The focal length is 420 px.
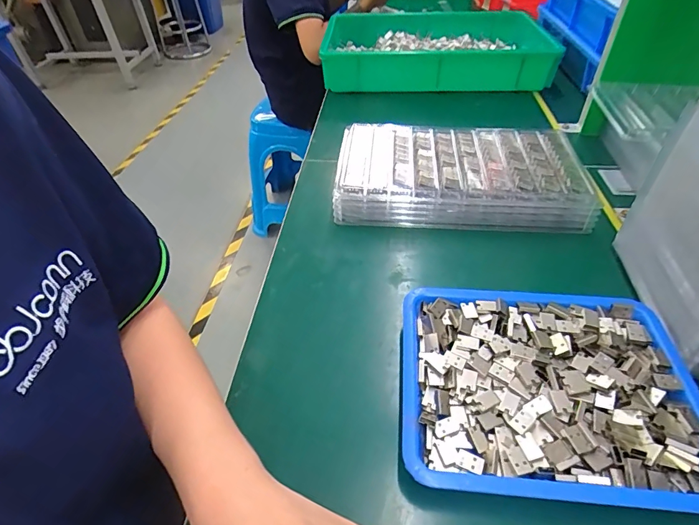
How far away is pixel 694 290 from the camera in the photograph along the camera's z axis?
0.33 metres

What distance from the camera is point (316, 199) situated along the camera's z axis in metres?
0.57

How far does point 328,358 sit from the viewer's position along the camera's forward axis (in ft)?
1.22

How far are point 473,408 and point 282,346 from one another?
0.17 meters

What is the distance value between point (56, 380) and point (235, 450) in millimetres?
109

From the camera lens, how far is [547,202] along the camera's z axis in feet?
1.54

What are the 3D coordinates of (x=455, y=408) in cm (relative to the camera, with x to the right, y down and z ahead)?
(8.1, 11.2, 32.1)

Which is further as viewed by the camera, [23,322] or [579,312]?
[579,312]

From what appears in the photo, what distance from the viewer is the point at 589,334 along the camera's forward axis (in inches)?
13.53

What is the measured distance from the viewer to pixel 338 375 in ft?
1.19

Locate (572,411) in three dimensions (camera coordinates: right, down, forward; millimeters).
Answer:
(163, 108, 304)

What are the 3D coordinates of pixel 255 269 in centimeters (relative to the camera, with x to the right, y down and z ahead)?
(-36.5, 2.8, 161.0)

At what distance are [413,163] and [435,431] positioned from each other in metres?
0.33

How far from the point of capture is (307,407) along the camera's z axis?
0.34 meters

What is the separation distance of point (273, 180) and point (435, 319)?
1686mm

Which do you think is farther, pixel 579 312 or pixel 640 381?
pixel 579 312

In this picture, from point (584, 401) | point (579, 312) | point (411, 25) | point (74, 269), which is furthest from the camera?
point (411, 25)

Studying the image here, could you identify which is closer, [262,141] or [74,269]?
[74,269]

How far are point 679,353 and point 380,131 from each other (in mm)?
420

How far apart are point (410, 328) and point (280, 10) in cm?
98.4

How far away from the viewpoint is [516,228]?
48.6cm

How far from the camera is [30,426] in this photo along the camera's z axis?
186 millimetres

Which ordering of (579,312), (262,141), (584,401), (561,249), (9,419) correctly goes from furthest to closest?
(262,141) > (561,249) > (579,312) > (584,401) > (9,419)
